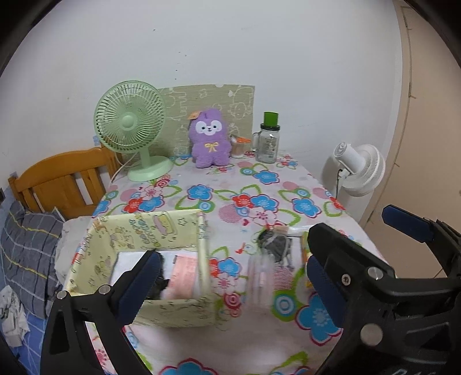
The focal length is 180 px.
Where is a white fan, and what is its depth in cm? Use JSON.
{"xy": [358, 170], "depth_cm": 69.2}
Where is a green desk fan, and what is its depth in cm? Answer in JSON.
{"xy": [131, 127], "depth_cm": 38.9}
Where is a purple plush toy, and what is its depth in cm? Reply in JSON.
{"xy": [211, 138], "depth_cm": 57.3}
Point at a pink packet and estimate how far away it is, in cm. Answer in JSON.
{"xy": [183, 277], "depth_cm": 26.0}
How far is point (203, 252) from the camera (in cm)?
21.0
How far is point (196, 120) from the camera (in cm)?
58.2
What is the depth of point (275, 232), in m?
0.318
